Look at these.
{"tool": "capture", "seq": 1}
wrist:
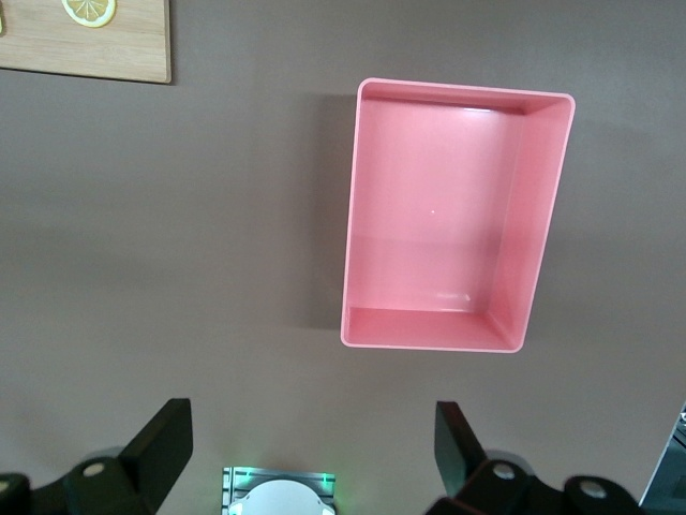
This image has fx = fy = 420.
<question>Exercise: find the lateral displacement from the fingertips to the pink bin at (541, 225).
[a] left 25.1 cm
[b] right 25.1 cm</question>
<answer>[b] right 25.1 cm</answer>
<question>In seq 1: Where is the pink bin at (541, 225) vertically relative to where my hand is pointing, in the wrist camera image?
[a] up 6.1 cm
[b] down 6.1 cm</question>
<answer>[a] up 6.1 cm</answer>
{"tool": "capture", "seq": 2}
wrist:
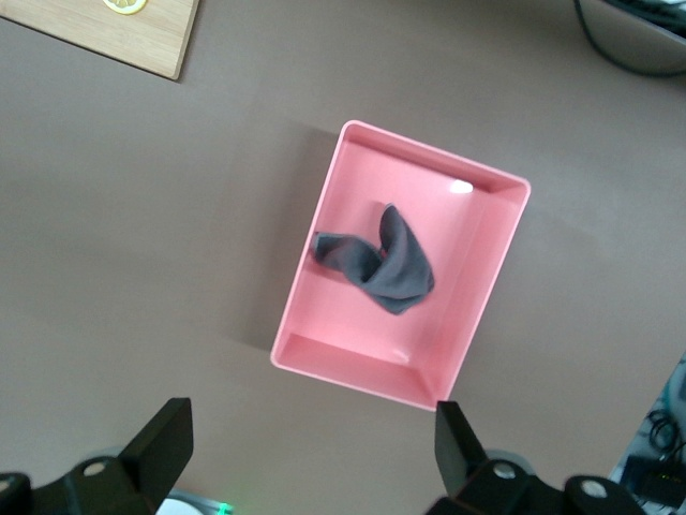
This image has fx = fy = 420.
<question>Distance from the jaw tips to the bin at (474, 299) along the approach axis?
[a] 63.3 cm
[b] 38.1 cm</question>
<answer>[b] 38.1 cm</answer>
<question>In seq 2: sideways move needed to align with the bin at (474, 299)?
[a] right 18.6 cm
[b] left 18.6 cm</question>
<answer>[a] right 18.6 cm</answer>
